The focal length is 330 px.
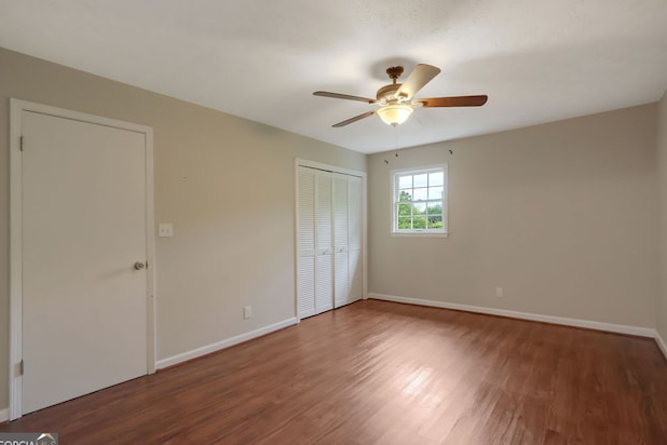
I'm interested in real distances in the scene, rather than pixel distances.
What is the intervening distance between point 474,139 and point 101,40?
415 cm

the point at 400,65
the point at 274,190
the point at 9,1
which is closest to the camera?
the point at 9,1

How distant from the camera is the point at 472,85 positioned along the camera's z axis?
2780mm

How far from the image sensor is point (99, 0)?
172cm

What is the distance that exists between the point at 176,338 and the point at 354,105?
2.77 m

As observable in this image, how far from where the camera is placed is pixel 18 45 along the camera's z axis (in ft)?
6.97

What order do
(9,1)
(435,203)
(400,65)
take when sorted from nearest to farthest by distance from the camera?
1. (9,1)
2. (400,65)
3. (435,203)

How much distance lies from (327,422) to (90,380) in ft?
6.13

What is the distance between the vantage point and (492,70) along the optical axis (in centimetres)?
251

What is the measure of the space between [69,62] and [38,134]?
0.56 m

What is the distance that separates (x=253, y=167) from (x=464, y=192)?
288 cm

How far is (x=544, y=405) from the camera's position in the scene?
2.19 meters

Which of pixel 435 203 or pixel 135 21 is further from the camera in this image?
pixel 435 203

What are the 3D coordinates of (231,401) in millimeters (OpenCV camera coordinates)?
(-730, 1278, 2323)

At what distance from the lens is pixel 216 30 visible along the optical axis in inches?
78.2

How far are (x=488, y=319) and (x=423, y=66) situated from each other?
3458mm

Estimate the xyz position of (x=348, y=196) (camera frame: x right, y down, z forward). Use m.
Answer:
(0.23, -0.41, 5.10)

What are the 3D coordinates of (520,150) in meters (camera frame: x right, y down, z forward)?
(2.36, -0.90, 4.11)

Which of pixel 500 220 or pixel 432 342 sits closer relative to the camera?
pixel 432 342

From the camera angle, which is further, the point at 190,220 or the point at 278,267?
the point at 278,267

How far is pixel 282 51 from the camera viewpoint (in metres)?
2.22

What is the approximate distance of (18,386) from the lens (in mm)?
2163

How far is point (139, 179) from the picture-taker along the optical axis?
9.07ft
